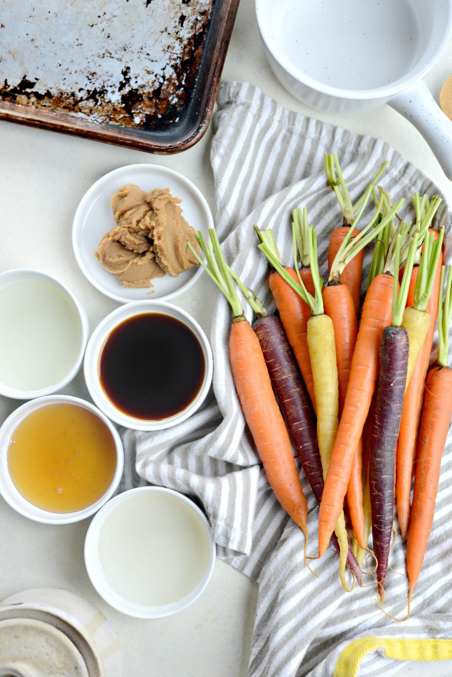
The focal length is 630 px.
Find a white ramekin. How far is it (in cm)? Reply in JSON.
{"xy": [101, 577], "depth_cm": 41.1}
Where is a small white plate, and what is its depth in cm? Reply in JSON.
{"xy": [104, 221], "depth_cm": 43.4}
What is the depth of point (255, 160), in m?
0.437
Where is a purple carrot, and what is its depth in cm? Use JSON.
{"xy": [390, 405], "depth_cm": 38.8}
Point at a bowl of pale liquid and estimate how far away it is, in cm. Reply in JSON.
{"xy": [150, 552], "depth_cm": 41.9}
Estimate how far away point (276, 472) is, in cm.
41.2
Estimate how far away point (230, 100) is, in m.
0.434
